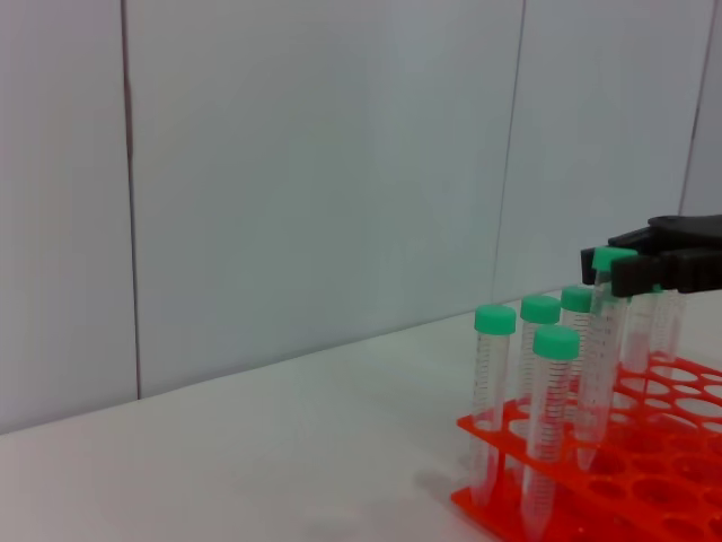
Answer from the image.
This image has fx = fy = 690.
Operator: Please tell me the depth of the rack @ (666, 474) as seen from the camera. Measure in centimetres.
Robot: 33.7 cm.
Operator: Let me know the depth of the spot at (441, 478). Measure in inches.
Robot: 16.6 in.
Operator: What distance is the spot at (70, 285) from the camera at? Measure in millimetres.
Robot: 459 mm.
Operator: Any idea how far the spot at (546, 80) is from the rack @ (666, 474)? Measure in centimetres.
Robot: 48.1 cm.
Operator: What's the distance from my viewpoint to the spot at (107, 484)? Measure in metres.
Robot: 0.396 m.
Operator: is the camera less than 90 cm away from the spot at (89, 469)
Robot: Yes.
